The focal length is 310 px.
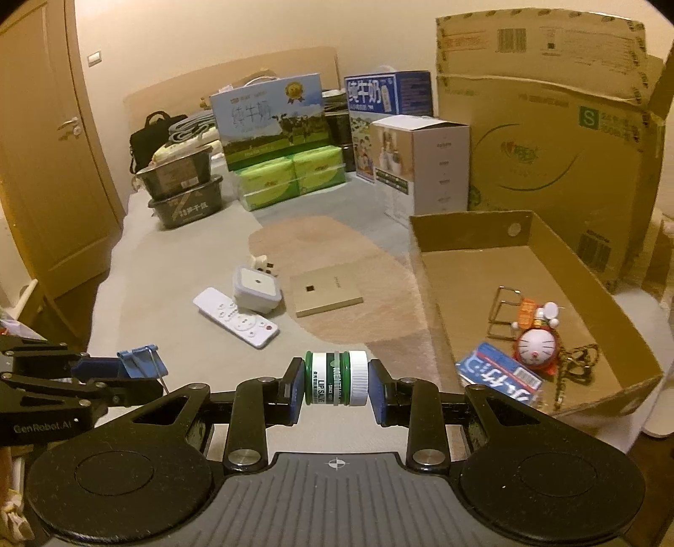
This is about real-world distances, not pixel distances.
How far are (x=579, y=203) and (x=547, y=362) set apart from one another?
251mm

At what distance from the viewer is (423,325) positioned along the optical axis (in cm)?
35.9

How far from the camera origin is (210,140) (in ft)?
3.906

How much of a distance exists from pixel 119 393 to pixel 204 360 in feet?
0.703

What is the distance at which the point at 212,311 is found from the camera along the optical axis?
406mm

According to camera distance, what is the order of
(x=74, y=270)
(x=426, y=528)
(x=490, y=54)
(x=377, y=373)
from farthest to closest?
(x=74, y=270)
(x=490, y=54)
(x=377, y=373)
(x=426, y=528)

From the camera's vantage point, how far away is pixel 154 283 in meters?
0.520

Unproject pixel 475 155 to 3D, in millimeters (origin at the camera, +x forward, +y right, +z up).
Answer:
(483, 247, 242)

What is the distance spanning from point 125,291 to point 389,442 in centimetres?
54.5

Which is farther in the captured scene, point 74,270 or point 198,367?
point 74,270

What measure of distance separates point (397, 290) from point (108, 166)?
1.843 metres

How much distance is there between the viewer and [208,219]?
717 mm

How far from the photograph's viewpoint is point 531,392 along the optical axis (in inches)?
8.98

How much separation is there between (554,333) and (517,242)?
0.233 metres

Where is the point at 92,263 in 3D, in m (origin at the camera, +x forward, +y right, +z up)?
(1.561, -1.565, 0.181)

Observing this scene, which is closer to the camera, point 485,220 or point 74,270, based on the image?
point 485,220

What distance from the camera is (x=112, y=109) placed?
120.0 cm

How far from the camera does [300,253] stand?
0.524m

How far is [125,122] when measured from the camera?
1.280 meters

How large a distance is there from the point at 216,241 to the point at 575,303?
64.1 centimetres

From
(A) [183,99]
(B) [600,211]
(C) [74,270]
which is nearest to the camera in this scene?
(B) [600,211]

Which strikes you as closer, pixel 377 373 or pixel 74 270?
pixel 377 373

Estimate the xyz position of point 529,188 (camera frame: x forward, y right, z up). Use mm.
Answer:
(409, 303, 162)
